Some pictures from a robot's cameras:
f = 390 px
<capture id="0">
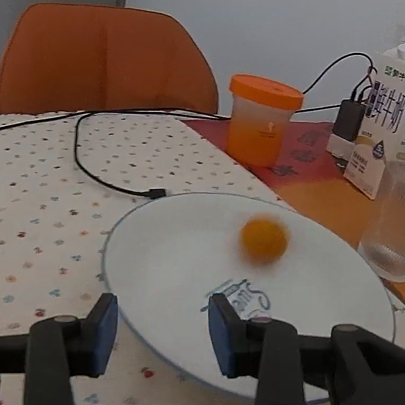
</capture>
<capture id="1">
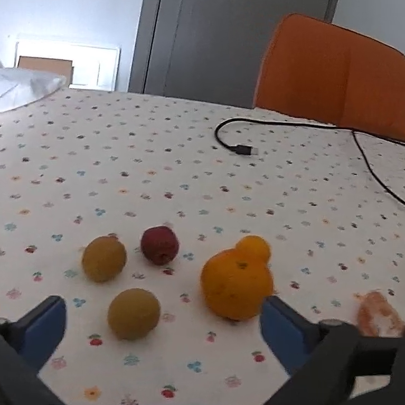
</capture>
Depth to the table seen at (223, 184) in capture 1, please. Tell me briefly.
Estimated at 13.9 inches.
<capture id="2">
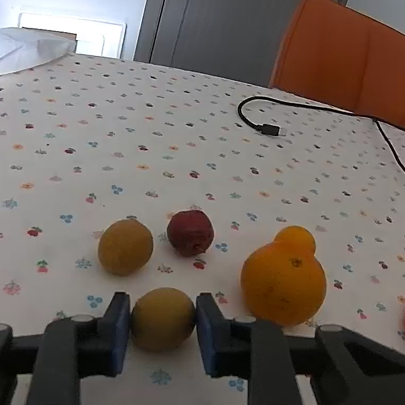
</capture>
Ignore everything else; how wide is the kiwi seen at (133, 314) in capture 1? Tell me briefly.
Maybe 1.1 inches.
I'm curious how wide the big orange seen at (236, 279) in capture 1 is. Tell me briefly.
About 1.6 inches across.
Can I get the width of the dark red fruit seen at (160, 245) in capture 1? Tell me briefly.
Approximately 1.0 inches.
